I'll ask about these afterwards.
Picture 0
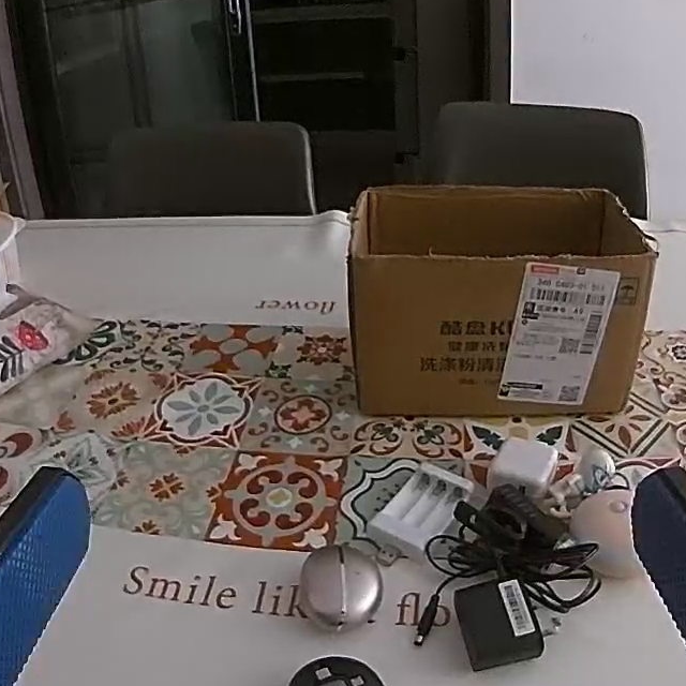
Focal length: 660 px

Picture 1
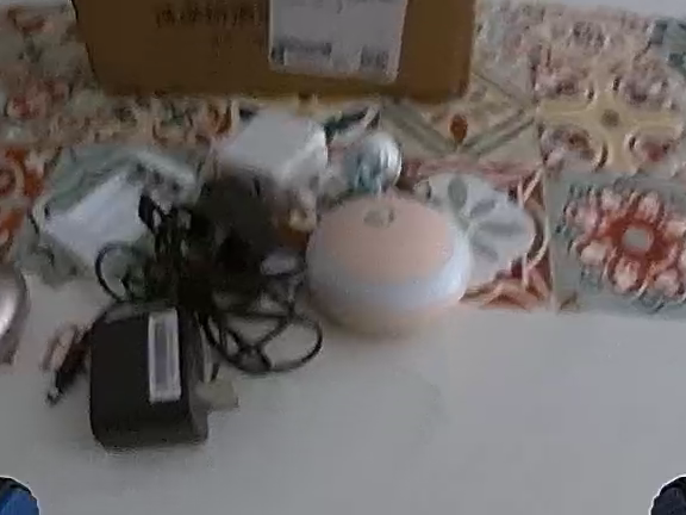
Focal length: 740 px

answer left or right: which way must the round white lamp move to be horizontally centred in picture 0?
left

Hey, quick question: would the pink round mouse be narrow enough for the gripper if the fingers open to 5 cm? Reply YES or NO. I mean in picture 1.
NO

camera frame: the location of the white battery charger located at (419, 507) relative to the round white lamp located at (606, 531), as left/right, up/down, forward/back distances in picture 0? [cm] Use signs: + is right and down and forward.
[-12.0, -0.2, 6.3]

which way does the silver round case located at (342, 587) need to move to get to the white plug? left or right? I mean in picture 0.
right

